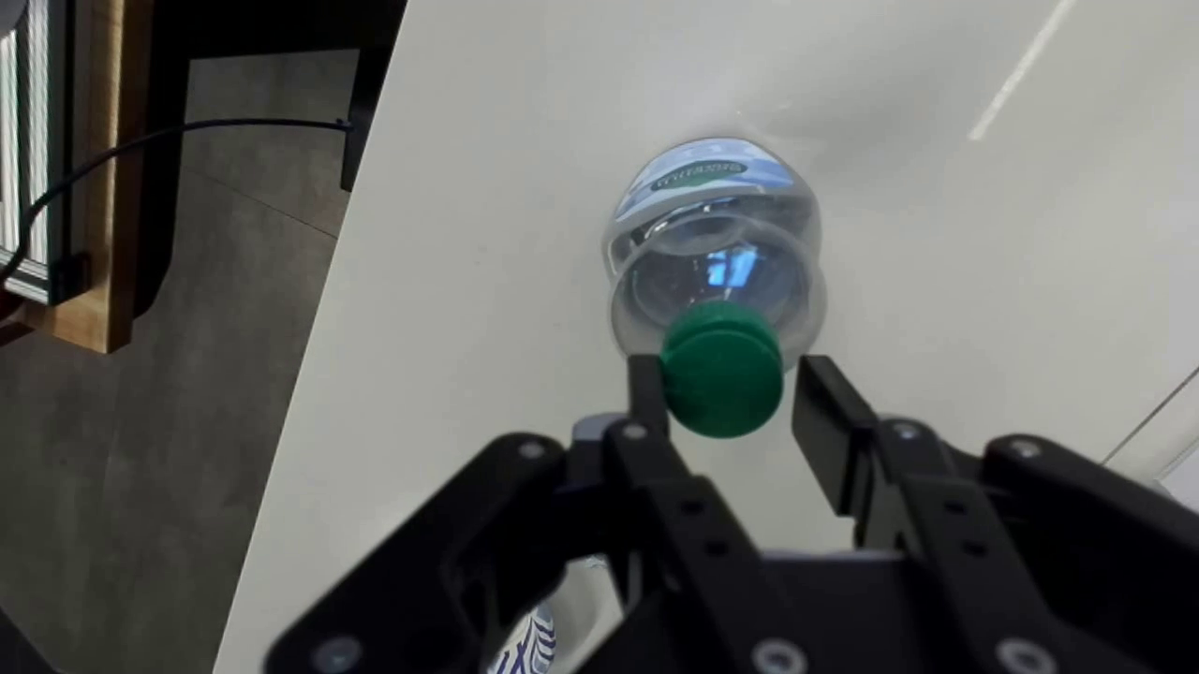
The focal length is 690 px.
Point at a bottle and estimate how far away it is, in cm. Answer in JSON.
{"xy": [714, 230], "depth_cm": 20.9}
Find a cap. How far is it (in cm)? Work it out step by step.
Pixel: (722, 358)
Opposite edges: (712, 302), (732, 436)
Apparent size = sqrt((732 - 712)^2 + (436 - 302)^2) = 135 px
Actual size ≈ 3.5 cm
Depth = focal length * actual size / apparent size = 690 * 3.5 / 135 = 17.9 cm
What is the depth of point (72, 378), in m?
1.60
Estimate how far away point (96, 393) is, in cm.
160.7
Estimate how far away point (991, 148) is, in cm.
35.3
